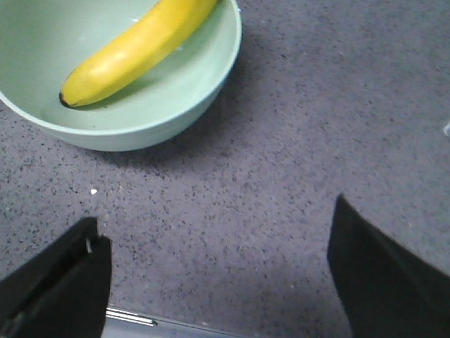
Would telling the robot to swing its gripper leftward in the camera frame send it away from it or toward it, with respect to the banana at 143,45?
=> Toward it.
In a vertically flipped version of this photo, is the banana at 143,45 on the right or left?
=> Left.
